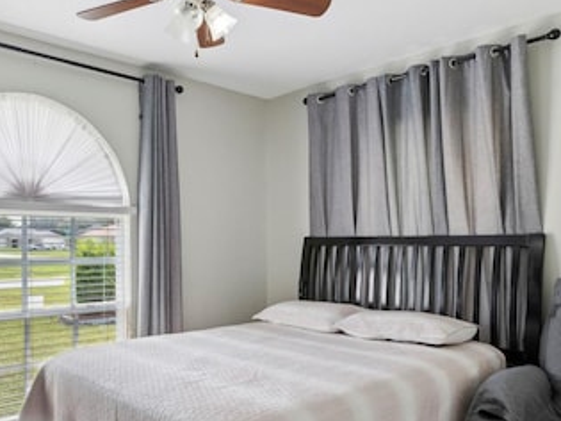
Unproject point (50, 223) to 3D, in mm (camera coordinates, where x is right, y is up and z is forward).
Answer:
(-1504, -90, 3147)

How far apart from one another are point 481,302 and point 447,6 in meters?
1.68

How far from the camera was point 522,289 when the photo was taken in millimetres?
3019

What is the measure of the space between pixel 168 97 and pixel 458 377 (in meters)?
2.62

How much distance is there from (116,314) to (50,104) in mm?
1481

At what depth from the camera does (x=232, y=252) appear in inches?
165

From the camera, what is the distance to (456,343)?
2.87 metres

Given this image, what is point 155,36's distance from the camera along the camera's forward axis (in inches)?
124

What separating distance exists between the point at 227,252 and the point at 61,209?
4.72ft

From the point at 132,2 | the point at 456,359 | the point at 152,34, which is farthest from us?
the point at 152,34

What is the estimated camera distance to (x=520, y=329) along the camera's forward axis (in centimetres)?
299

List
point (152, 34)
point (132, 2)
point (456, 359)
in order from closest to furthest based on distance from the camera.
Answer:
1. point (132, 2)
2. point (456, 359)
3. point (152, 34)

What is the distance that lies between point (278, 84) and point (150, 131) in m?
1.22

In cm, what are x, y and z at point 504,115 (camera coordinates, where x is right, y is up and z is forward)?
(129, 54, 320)

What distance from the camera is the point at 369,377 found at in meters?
2.15

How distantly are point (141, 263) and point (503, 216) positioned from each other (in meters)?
2.30

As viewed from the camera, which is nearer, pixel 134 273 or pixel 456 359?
pixel 456 359

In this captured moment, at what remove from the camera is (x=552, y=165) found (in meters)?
3.09

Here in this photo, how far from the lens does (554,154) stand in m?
3.09

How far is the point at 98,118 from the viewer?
3383 mm

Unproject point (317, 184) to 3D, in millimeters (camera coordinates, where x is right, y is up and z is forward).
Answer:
(269, 189, 4072)

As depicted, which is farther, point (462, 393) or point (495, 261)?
point (495, 261)
